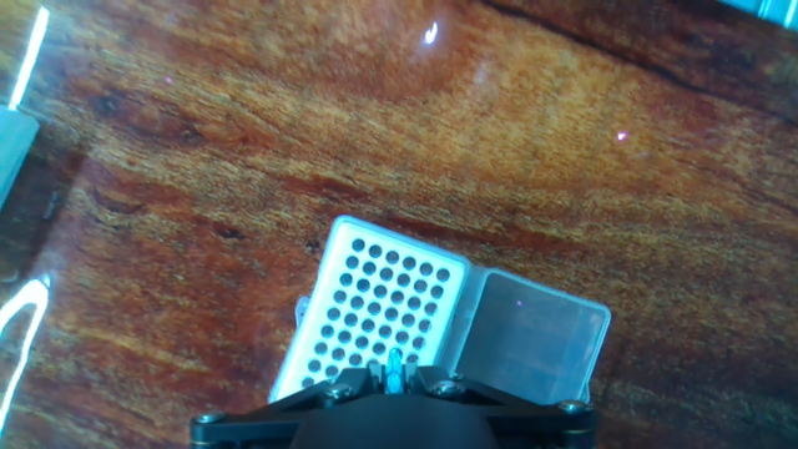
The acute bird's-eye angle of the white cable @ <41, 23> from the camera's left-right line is 74 degrees.
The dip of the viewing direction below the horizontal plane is 87 degrees.
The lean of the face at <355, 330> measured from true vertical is 90 degrees.
